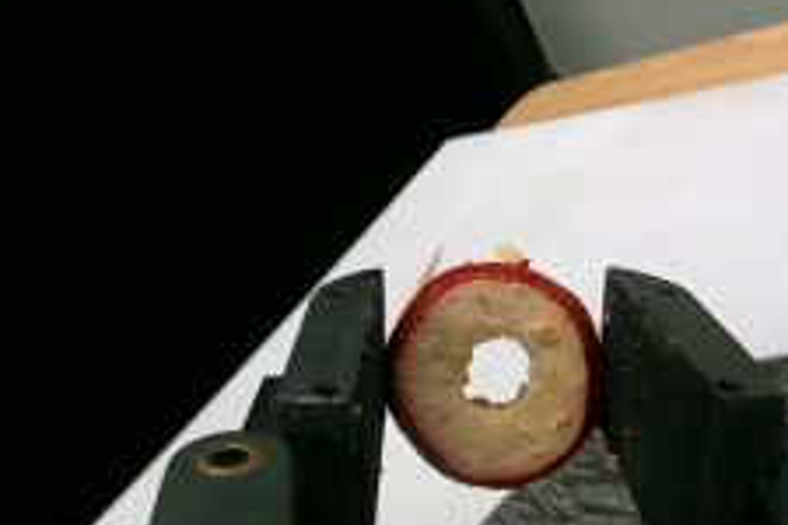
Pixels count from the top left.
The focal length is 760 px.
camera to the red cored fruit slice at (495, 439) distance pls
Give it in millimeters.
96 mm

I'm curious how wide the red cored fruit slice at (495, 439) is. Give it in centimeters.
2.6 cm

